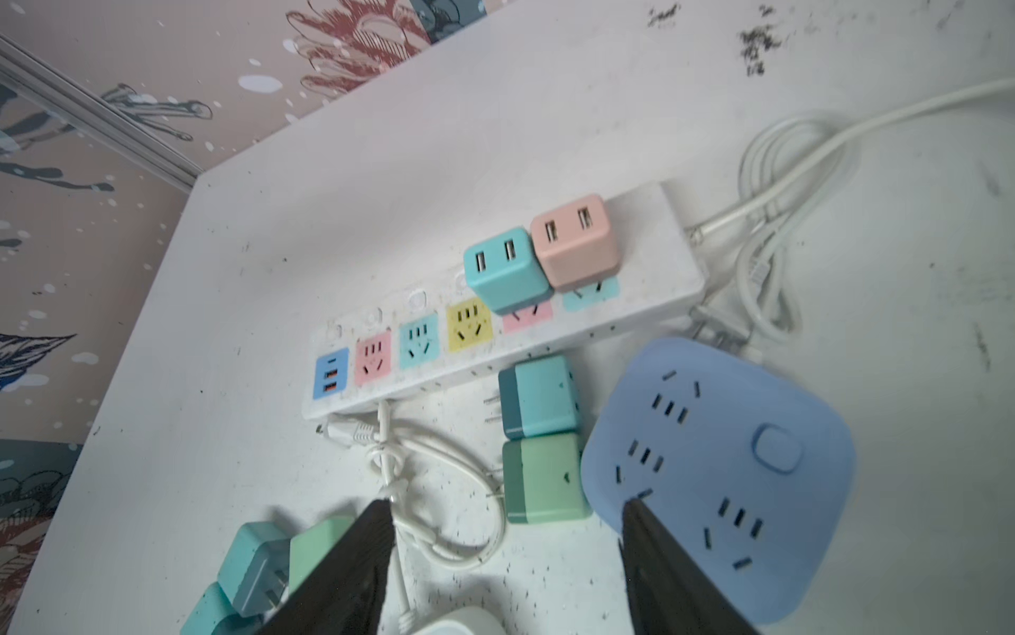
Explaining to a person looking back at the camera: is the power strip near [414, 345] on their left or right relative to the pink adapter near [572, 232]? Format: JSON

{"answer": "right"}

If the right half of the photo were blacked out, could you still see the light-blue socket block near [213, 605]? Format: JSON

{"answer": "yes"}

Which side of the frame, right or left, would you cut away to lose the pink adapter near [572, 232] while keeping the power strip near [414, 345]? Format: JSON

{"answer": "right"}

